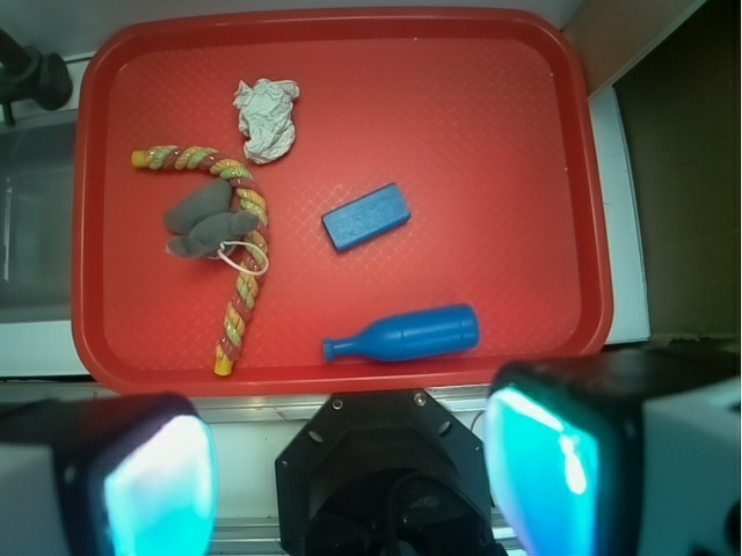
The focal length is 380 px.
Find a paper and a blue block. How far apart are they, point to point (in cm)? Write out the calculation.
Paper: at (263, 104), depth ≈ 28.5 cm
Blue block: at (379, 211), depth ≈ 28.1 cm
Difference across the image ≈ 12.0 cm
Depth difference = 28.5 - 28.1 = 0.4 cm
Total distance = √(difference across the image² + depth difference²) = √(12.0² + 0.4²) = 12.0 cm
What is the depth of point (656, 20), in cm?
21.7
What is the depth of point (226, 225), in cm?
25.1
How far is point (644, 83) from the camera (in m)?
0.279
